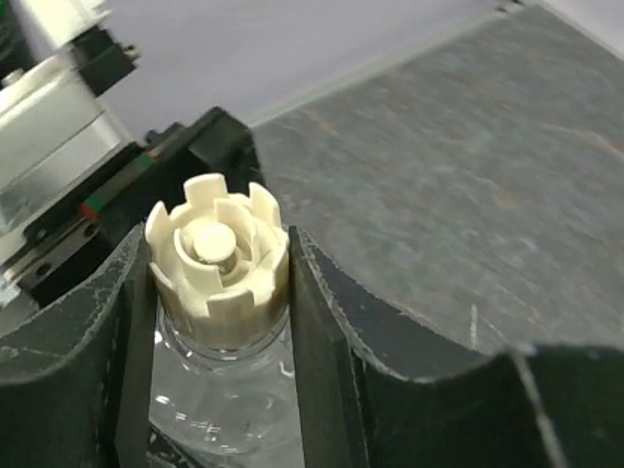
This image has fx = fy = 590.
### Quick check: width of the cream notched cap at [221, 246] in centimetres? Leave out the unit.
2.9

